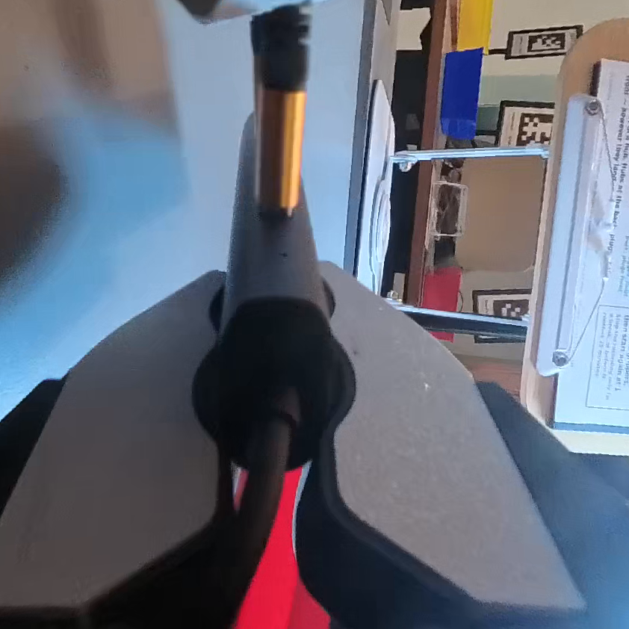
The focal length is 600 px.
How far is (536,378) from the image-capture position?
19.39 inches

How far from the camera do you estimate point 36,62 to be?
105 millimetres

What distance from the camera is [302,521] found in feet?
0.285

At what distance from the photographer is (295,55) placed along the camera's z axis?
0.287ft

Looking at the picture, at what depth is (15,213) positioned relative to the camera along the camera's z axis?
0.104 meters

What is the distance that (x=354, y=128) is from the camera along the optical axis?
0.427 metres

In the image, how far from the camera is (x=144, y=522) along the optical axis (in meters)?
0.071

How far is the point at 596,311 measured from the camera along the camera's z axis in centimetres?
49.2
